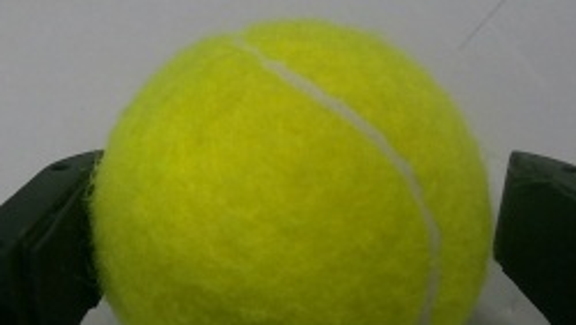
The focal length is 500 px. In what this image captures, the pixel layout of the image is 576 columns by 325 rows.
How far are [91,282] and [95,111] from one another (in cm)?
8.3

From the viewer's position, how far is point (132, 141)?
0.067m

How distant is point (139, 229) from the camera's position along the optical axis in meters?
0.063

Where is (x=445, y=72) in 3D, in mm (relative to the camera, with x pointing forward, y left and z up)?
(150, -46, 27)

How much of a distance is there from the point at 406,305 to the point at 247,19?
12.8 cm

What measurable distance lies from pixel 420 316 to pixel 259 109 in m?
0.033

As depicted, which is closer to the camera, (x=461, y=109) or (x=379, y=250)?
(x=379, y=250)

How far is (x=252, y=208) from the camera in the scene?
0.057 meters

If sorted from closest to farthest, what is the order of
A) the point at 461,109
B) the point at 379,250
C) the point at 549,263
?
the point at 379,250 < the point at 549,263 < the point at 461,109

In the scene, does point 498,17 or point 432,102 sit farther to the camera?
point 498,17

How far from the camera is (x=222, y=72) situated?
65mm

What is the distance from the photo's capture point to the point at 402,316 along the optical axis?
6.2cm

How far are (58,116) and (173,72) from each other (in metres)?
0.096

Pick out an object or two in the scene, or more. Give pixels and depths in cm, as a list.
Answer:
- loose tennis ball (293, 224): 5.7 cm

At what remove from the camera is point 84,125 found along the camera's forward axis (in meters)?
0.146

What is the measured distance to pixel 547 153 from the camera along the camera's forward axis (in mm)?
133

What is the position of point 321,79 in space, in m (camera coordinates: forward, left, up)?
(0.063, -0.004, 0.010)

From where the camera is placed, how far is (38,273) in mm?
63
